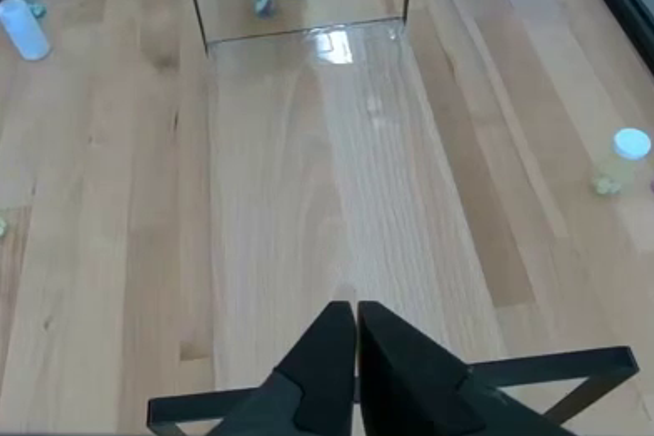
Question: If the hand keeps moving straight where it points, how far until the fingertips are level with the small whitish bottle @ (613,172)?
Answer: 34.6cm

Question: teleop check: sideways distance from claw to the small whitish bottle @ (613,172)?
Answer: 25.2cm right

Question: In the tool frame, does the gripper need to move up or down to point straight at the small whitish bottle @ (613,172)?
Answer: down

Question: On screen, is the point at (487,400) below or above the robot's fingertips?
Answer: below

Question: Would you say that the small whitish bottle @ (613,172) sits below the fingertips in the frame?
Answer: no

